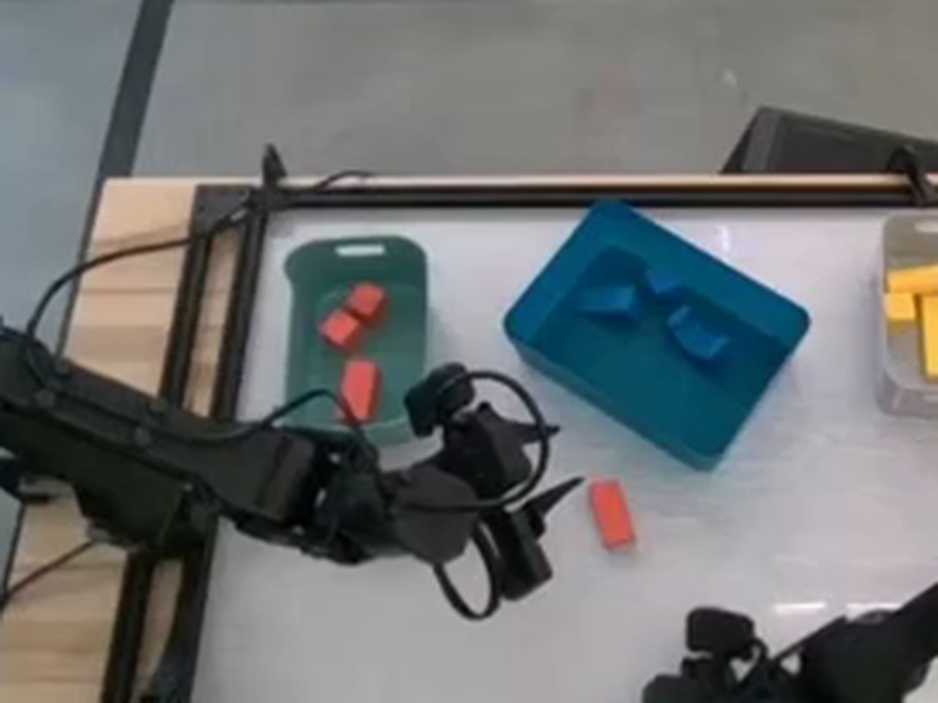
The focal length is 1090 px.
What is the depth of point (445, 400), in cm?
83.6
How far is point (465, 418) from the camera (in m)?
0.779
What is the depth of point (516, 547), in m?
0.805
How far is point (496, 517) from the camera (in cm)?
83.3
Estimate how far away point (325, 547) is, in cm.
71.7
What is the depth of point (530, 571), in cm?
80.0
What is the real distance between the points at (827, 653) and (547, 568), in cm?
21.0
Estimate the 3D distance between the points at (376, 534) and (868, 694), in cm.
34.5
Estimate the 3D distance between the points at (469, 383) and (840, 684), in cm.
35.1
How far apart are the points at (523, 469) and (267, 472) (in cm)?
17.4
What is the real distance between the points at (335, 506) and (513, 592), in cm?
15.7
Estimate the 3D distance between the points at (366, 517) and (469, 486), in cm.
9.0
